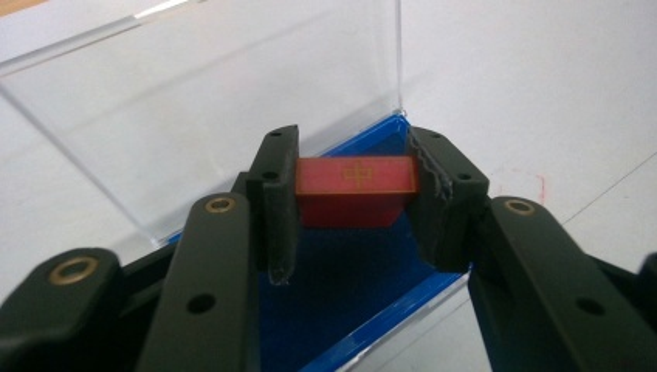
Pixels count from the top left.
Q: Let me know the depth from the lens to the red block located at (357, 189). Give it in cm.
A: 9.9 cm
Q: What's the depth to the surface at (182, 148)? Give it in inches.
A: 7.2 in
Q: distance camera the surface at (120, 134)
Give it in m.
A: 0.185 m
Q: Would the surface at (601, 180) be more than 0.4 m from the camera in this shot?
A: no
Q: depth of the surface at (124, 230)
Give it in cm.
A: 16.4 cm
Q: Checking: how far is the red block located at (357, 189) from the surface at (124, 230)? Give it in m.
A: 0.128 m
